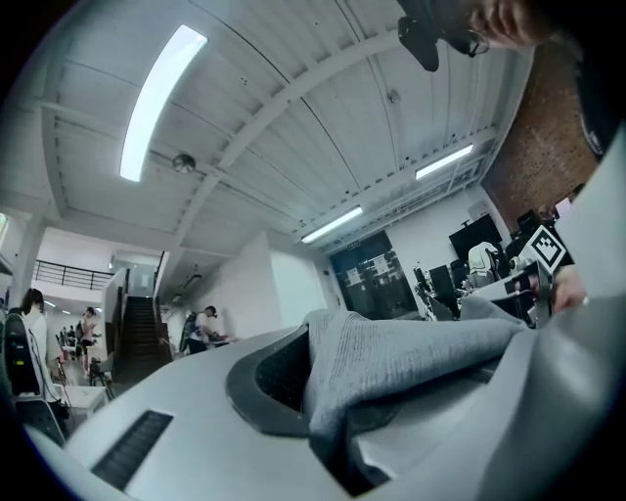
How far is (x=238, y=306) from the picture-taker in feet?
9.26

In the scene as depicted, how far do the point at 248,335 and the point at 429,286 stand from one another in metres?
3.12

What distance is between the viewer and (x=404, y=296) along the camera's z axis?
11.395ft

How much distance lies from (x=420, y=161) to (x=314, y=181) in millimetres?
1954

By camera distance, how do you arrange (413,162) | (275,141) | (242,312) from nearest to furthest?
(275,141) < (413,162) < (242,312)

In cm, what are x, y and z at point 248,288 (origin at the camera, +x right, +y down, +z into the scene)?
(-120.2, 68.3, 270.8)

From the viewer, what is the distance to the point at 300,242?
3633mm

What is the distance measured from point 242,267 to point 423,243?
4.41 meters

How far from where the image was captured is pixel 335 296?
156.14 inches

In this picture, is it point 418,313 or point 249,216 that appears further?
point 418,313

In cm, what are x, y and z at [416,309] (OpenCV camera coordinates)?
(273.8, 148.1, 325.4)

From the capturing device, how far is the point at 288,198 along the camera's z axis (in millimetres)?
2233

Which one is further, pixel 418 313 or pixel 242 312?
pixel 418 313

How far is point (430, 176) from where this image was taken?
2481mm

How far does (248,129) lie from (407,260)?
4.15 m

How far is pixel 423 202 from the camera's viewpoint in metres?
3.12

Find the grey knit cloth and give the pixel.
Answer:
(391,357)

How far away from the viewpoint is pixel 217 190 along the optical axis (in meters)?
1.66
